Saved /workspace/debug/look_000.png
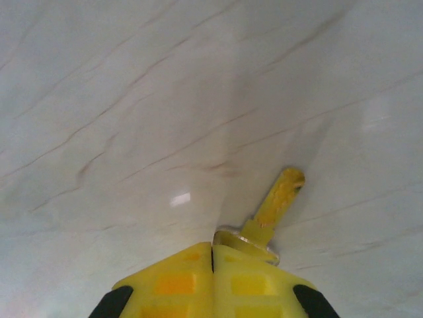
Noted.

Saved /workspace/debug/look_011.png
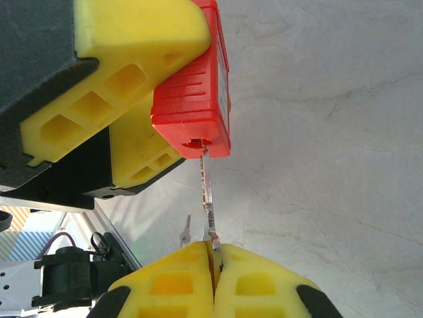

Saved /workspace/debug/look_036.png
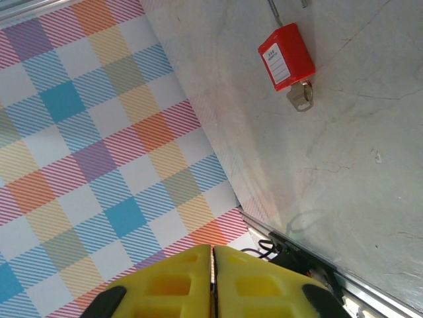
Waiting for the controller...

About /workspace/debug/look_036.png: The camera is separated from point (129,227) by 72 cm.
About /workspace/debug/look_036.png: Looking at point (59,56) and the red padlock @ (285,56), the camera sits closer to the red padlock @ (285,56).
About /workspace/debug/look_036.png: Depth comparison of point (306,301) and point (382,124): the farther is point (382,124).
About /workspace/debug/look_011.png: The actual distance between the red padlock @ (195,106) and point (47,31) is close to 4 cm.
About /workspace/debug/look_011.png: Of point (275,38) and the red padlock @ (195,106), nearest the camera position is the red padlock @ (195,106).
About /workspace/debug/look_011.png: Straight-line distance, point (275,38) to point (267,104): 11 cm.
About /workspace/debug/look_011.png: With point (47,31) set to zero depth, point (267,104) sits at 32 cm.
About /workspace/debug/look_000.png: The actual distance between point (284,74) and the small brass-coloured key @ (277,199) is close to 4 cm.
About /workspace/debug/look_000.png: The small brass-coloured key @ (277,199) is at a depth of 8 cm.
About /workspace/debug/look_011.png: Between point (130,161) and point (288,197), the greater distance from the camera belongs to point (288,197).
